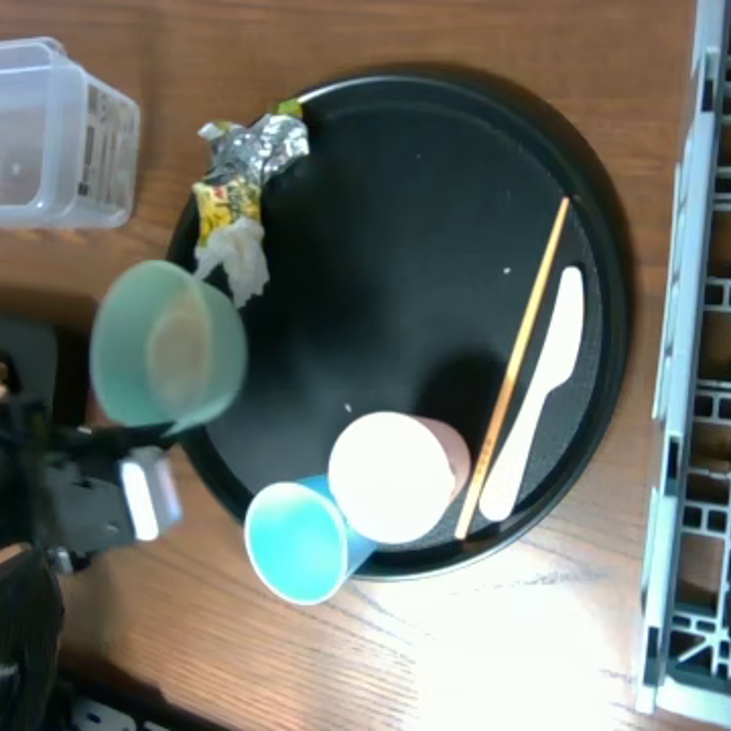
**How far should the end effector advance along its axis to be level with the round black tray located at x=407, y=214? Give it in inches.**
16.0 inches.

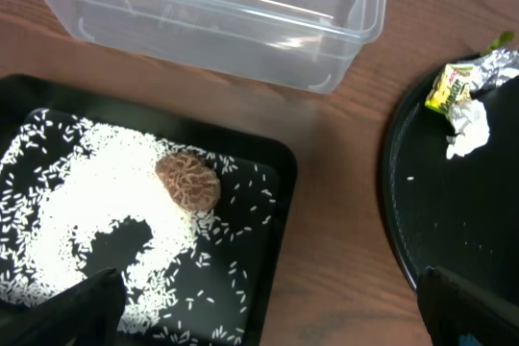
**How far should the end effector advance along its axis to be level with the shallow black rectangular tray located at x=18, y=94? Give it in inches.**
8.3 inches.

